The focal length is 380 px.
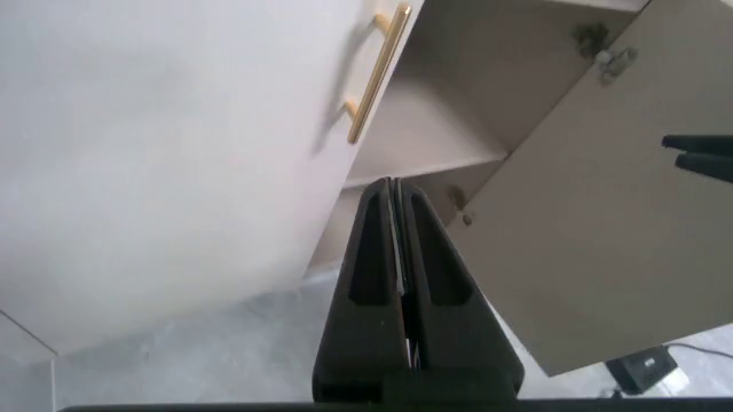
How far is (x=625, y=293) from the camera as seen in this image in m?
0.652

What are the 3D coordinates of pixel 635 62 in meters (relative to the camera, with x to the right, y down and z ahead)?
(0.406, -0.225, 0.558)

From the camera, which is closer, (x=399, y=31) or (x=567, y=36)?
(x=399, y=31)

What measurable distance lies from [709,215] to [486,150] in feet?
1.165

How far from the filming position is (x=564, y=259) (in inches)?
29.09

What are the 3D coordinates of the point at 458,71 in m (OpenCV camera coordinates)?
(0.204, -0.306, 0.818)

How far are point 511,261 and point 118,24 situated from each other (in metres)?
0.803

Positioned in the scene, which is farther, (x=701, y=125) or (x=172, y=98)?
(x=701, y=125)

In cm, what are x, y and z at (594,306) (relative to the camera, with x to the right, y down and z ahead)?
(43.4, 18.1, 70.3)

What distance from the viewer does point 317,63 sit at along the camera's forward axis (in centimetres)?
35.1

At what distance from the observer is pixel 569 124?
659 mm

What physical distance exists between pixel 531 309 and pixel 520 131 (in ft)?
1.290

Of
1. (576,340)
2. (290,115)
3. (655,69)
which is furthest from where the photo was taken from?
(576,340)

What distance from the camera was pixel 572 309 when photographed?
0.743 meters

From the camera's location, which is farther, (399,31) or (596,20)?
(596,20)

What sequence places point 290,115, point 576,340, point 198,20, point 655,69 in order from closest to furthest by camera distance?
point 198,20, point 290,115, point 655,69, point 576,340

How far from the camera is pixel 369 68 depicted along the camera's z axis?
1.254 ft

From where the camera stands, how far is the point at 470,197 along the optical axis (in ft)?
2.872

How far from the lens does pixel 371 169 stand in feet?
1.974

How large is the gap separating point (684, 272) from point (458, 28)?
61.2cm

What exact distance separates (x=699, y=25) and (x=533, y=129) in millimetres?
272

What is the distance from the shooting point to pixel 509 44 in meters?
0.713

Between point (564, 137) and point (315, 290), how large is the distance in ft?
1.999
